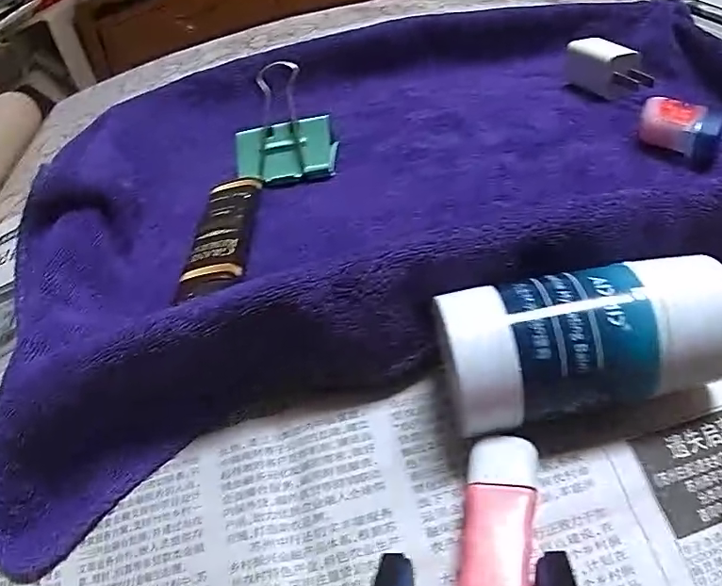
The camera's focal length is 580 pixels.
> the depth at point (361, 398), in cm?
approx. 15.9 centimetres
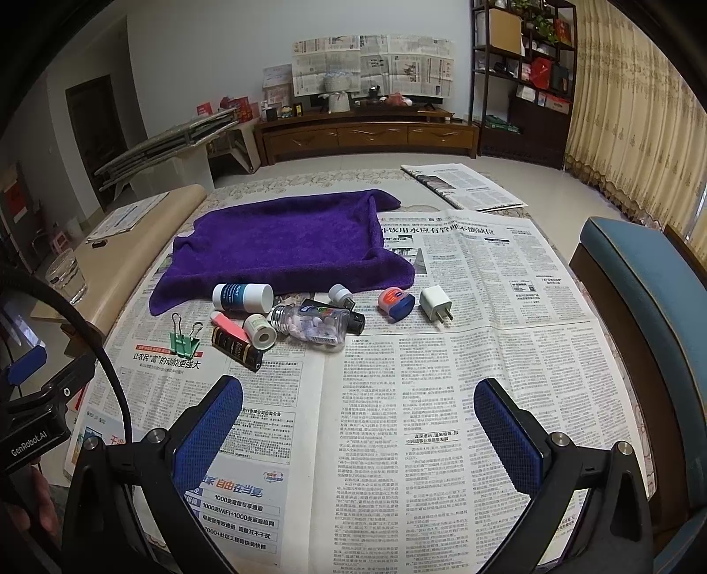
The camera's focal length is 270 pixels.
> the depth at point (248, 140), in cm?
approx. 176.8 centimetres
